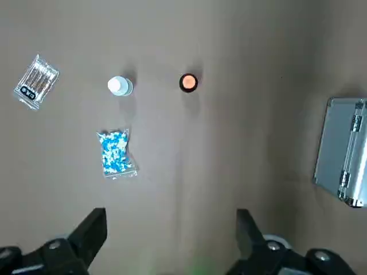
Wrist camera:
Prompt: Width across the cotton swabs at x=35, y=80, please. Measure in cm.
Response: 7.7

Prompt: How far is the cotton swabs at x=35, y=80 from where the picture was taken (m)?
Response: 0.588

